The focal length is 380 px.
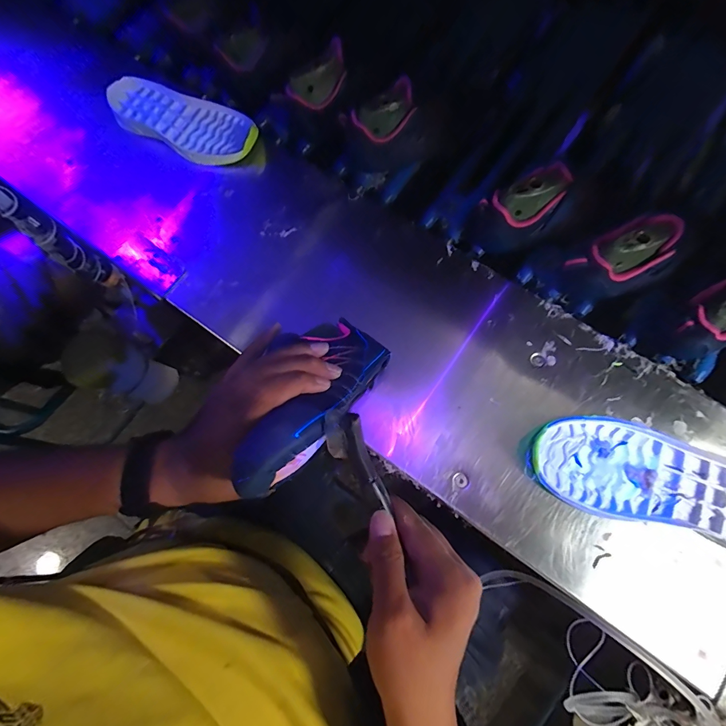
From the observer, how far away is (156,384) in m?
0.538

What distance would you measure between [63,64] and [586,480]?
0.857m

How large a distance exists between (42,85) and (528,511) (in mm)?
802

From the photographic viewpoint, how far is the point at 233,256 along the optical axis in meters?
0.448

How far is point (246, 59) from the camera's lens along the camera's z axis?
1.595 feet

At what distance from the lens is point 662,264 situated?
0.391 metres

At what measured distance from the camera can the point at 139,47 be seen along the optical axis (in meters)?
0.576

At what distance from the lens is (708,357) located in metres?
0.419

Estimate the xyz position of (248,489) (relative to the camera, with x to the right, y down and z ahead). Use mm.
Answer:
(-76, 84, 251)

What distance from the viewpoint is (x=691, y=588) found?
342mm

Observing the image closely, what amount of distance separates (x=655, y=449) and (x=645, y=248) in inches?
7.74

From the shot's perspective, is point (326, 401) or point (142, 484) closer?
point (326, 401)

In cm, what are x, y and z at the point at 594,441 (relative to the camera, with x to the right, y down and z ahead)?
(22.7, 7.7, 37.0)

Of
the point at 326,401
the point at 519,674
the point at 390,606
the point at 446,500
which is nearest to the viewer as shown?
the point at 390,606

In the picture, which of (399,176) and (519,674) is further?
(519,674)

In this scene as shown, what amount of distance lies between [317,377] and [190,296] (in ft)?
0.802

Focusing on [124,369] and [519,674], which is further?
[519,674]

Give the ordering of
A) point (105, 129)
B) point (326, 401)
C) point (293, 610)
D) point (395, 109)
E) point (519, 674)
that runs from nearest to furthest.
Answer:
point (326, 401), point (293, 610), point (395, 109), point (105, 129), point (519, 674)

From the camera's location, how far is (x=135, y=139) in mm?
497

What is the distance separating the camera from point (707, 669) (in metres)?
0.329

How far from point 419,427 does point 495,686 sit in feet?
3.050

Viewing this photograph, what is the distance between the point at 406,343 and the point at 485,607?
344 millimetres

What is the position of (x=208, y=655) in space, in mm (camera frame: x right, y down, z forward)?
(-106, 201, 260)
